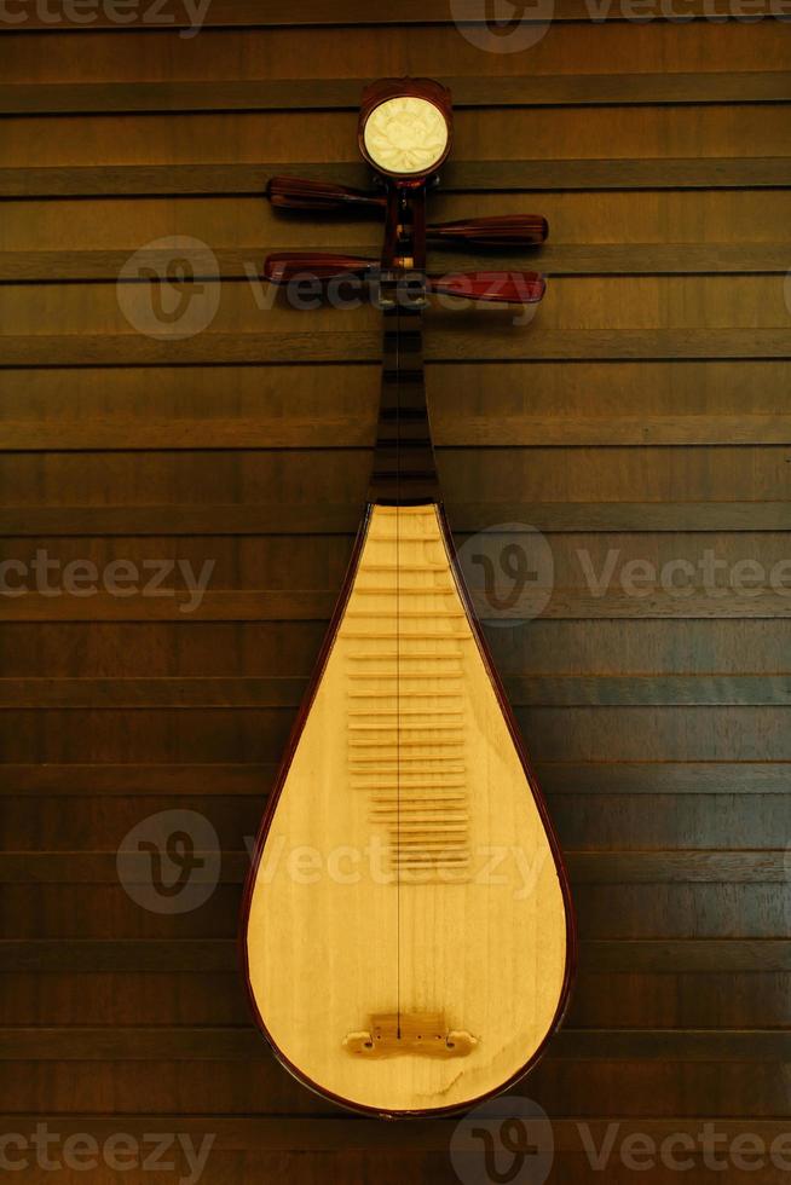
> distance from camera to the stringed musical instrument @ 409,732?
around 97.3 cm
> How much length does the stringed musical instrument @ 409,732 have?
around 102.0 cm
